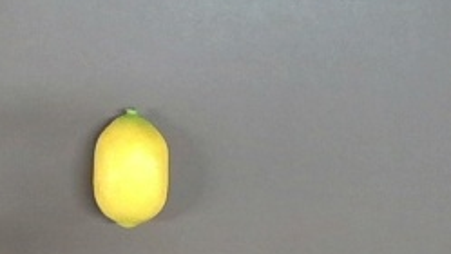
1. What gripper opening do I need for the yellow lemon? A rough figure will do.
Just about 6 centimetres.
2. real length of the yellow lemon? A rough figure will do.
It measures roughly 9 centimetres.
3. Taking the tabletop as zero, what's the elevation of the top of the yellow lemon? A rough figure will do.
It reaches 6 centimetres.
